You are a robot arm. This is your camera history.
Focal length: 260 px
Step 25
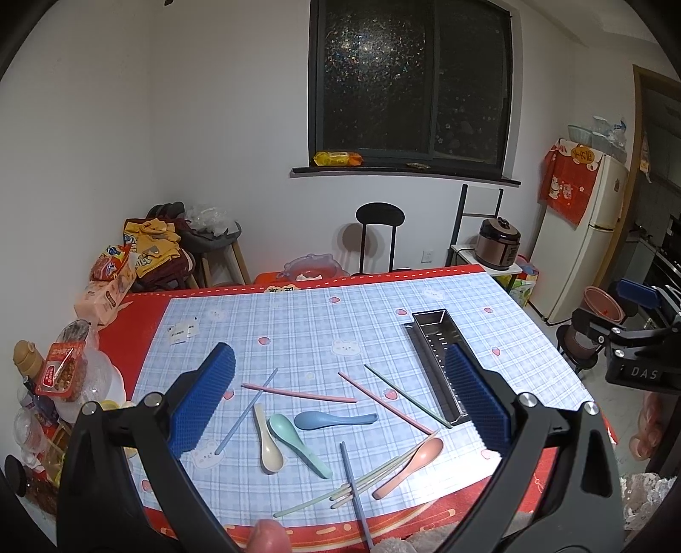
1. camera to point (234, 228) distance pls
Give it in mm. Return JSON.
{"result_mm": 1153}
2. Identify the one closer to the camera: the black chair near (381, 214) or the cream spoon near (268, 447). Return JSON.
{"result": "cream spoon"}
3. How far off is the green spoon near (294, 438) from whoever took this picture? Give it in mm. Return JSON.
{"result_mm": 381}
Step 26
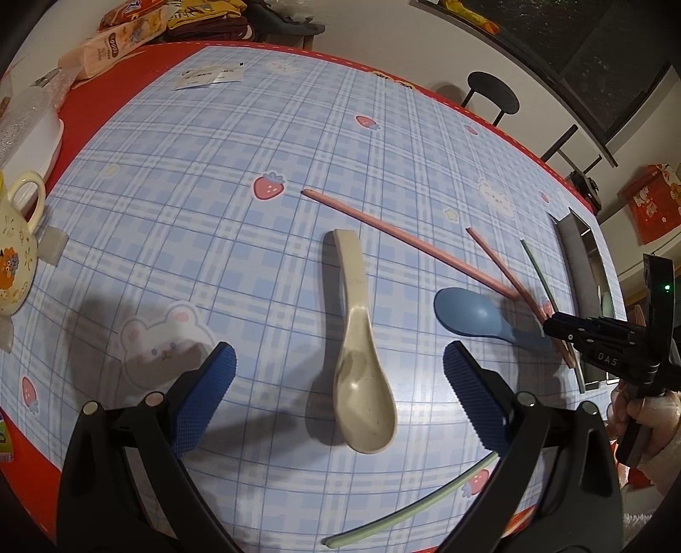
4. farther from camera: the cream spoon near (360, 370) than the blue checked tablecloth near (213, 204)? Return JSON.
{"result": false}
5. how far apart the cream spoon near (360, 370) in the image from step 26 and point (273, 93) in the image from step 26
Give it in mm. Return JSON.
{"result_mm": 310}
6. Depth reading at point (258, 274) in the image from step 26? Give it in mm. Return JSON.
{"result_mm": 164}
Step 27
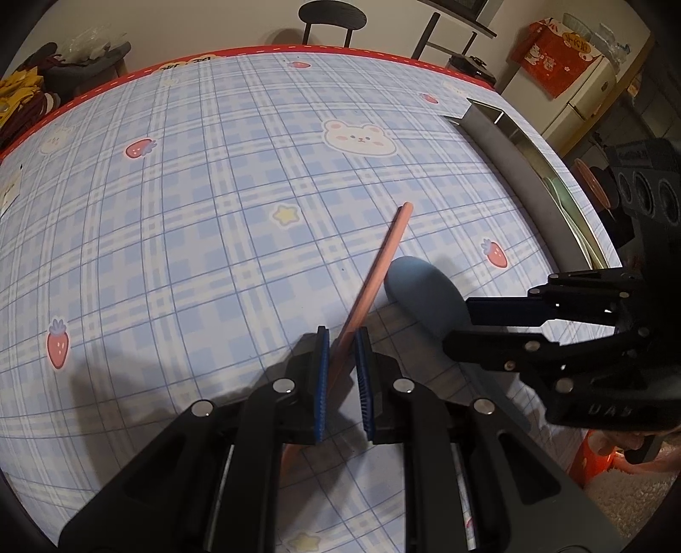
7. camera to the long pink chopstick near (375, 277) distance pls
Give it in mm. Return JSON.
{"result_mm": 148}
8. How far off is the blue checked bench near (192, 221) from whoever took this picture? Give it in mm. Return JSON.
{"result_mm": 137}
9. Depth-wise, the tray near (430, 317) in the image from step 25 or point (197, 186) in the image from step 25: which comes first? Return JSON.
{"result": "tray near (430, 317) in the image from step 25"}
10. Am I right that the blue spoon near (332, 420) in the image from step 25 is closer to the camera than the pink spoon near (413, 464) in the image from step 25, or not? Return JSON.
{"result": false}
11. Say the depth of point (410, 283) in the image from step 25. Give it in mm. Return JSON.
{"result_mm": 785}
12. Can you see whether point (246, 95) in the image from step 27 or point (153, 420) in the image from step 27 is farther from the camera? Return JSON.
{"result": "point (246, 95) in the image from step 27"}
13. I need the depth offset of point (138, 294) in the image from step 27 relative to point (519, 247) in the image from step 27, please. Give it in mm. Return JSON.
{"result_mm": -93}
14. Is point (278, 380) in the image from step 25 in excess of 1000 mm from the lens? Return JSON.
{"result": false}
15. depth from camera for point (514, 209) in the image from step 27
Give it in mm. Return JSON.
{"result_mm": 230}
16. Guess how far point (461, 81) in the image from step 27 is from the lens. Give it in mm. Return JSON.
{"result_mm": 406}
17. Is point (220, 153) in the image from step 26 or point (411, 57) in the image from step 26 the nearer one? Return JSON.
{"result": "point (220, 153) in the image from step 26"}
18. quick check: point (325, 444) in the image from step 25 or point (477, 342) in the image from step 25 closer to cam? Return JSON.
{"result": "point (325, 444) in the image from step 25"}
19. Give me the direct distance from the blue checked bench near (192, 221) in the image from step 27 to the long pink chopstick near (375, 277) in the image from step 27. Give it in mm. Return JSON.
{"result_mm": 113}
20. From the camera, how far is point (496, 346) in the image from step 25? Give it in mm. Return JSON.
{"result_mm": 559}
